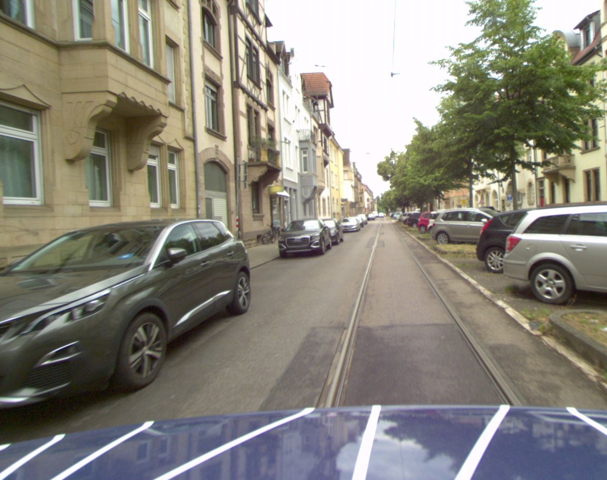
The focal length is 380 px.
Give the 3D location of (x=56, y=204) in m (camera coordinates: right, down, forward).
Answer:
(-5.05, -0.79, 9.22)

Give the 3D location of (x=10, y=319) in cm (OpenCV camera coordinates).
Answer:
(-212, 58, 338)

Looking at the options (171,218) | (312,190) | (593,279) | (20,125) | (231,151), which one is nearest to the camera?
(593,279)

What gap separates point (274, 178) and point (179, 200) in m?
8.12

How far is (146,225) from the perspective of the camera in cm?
1215

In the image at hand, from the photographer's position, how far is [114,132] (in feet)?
35.7

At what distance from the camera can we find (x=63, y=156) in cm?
924

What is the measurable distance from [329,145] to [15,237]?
4349 centimetres

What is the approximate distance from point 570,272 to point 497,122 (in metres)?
7.23

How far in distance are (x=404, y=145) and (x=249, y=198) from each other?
2804cm

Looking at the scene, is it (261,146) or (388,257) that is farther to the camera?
(261,146)

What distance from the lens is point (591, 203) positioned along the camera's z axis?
77.9ft

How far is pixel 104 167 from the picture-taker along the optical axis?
10921 millimetres

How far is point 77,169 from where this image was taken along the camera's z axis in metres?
9.75

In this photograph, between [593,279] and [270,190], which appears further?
[270,190]

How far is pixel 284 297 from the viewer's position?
327 inches

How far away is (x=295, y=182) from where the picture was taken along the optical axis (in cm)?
2976

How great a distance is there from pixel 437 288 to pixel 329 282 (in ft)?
9.08

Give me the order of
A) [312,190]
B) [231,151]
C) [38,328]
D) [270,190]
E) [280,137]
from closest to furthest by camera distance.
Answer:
[38,328] → [231,151] → [270,190] → [280,137] → [312,190]

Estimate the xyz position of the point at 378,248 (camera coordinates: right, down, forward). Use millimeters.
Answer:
(3597, 417, 17348)

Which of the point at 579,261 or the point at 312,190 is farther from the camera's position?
the point at 312,190

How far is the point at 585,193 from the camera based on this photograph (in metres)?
24.7

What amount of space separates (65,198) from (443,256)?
10127mm
